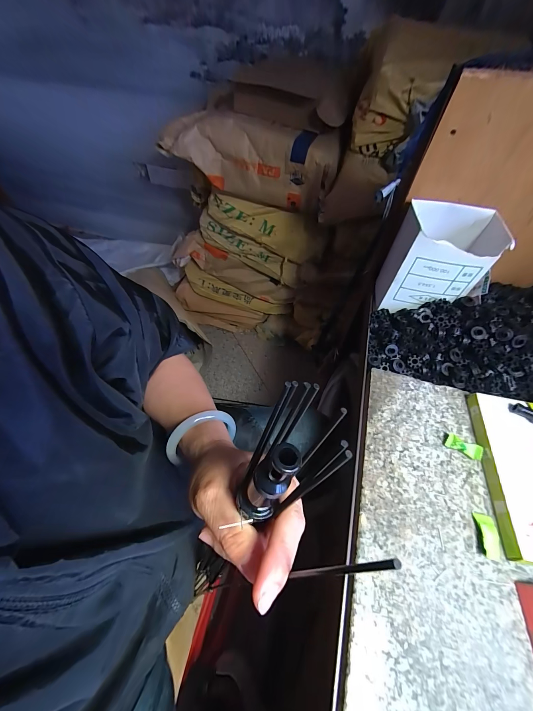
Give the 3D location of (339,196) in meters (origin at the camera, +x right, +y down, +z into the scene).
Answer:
(0.208, -0.452, 0.782)

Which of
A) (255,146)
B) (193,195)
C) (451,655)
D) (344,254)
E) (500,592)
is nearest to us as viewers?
(451,655)

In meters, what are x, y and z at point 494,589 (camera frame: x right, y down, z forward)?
(0.211, 0.217, 0.255)

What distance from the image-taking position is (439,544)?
0.27 m

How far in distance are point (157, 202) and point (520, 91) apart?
1766 mm

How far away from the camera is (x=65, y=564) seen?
0.567 feet

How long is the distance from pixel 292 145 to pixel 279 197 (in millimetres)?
143

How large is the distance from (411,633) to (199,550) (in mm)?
224

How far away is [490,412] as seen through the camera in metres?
0.34

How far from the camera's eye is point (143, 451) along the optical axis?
0.846ft

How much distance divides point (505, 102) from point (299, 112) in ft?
2.05

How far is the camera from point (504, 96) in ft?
0.99

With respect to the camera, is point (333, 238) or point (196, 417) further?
point (333, 238)

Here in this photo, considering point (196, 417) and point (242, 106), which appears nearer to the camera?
point (196, 417)

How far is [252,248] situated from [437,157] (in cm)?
78.7

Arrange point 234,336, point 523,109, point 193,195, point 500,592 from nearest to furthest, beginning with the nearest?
point 500,592 < point 523,109 < point 193,195 < point 234,336

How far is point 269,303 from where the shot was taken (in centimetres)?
131.4

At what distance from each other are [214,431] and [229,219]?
3.081 feet

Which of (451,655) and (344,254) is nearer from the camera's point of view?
(451,655)

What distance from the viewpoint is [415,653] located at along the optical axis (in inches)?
9.00

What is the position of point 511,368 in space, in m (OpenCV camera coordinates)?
(0.330, 0.017, 0.371)

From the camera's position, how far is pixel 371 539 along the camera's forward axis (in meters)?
0.27

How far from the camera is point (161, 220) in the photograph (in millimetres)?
1750
